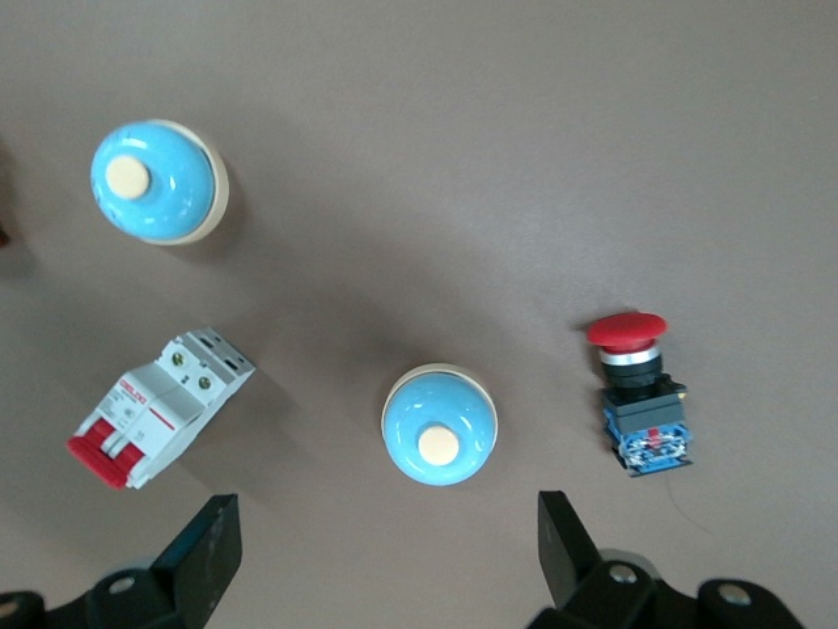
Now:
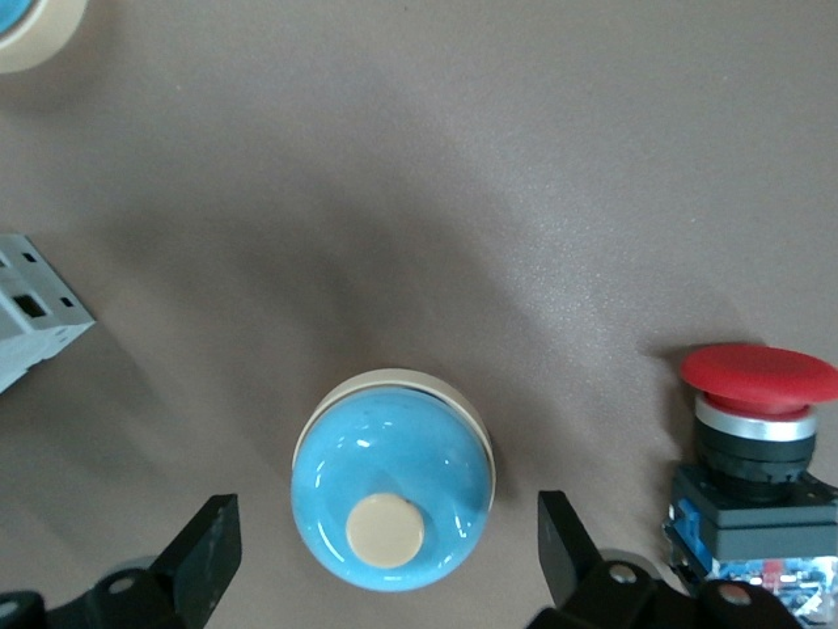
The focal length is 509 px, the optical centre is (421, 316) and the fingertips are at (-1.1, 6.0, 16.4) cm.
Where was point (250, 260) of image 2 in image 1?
[336, 317]
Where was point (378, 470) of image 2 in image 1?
[429, 417]
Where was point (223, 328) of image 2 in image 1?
[327, 358]
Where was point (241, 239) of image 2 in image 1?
[329, 307]
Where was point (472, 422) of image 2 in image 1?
[477, 386]
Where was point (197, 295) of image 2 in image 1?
[310, 343]
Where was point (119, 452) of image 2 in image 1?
[280, 442]
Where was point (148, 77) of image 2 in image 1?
[265, 229]
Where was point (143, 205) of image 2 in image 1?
[272, 298]
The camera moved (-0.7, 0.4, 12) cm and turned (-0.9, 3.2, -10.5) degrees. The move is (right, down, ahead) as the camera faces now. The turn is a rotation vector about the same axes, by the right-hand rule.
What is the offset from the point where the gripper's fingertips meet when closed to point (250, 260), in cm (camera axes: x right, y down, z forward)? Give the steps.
Match in image 1: (336, 317)
Lens distortion: small
Without the rotation = (336, 317) rotated by (0.9, -3.2, 10.5) degrees = (309, 291)
Parallax in x = 309 - 250 = 59 px
Pixels from centre = 309 - 421 = -112 px
Depth = (focal length × move right - pixels from centre × move ahead) / parallax = (509 × (-0.7) - (-112) × 12) / 59 = (-356.3 - (-1344)) / 59 = 987.7 / 59 = 16.7 cm
Right of the camera = (x - centre x) × depth / focal length = (250 - 421) × 16.7 / 509 = -5.6 cm
Down from the camera = (y - centre y) × depth / focal length = (260 - 316) × 16.7 / 509 = -1.8 cm
From the fingertips = (right, down, depth) - fingertips = (-5.6, -1.8, 16.7) - (-1.1, 6.0, 16.4) = (-4.5, -7.8, 0.3) cm
If I closed now, would that point be between the fingertips? no
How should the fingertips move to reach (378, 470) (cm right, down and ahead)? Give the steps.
Match in image 1: (429, 417)
Lens distortion: small
Without the rotation = (429, 417) rotated by (0.9, -3.2, 10.5) degrees = (383, 406)
Parallax in y = 406 - 470 = -64 px
Pixels from centre = 406 - 316 = 90 px
Depth = (focal length × move down - pixels from centre × move ahead) / parallax = (509 × 0.4 - 90 × 12) / (-64) = (203.6 - 1080) / (-64) = -876.4 / (-64) = 13.7 cm
Right of the camera = (x - centre x) × depth / focal length = (378 - 421) × 13.7 / 509 = -1.2 cm
Down from the camera = (y - centre y) × depth / focal length = (470 - 316) × 13.7 / 509 = 4.1 cm
From the fingertips = (right, down, depth) - fingertips = (-1.2, 4.1, 13.7) - (-1.1, 6.0, 16.4) = (-0.1, -1.9, -2.7) cm
If I closed now, would that point be between the fingertips? no
